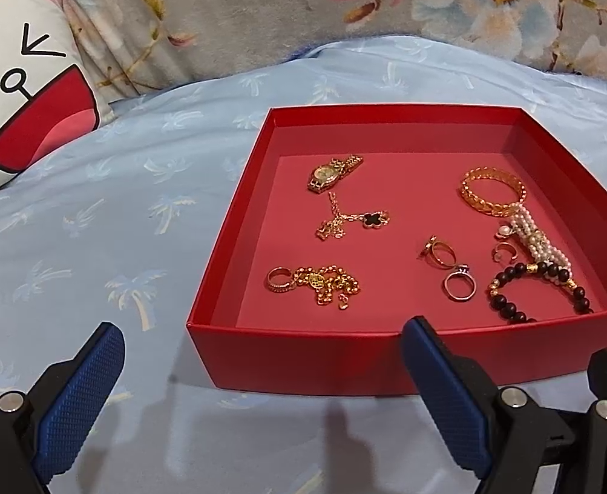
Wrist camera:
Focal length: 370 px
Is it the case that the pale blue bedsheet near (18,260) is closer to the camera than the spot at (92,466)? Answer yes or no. No
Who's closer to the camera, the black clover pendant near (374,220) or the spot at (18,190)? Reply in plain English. Comparing how far the black clover pendant near (374,220) and the spot at (18,190) are from the camera, the nearer is the black clover pendant near (374,220).
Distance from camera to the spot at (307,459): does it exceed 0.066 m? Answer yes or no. Yes
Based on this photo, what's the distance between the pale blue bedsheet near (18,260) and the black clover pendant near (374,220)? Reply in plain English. The distance from the pale blue bedsheet near (18,260) to the black clover pendant near (374,220) is 0.29 m.
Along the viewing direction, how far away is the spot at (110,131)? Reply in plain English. The spot at (110,131) appears at a camera distance of 0.39 m.
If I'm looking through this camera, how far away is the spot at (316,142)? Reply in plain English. Measured from the camera, the spot at (316,142) is 0.33 m away.
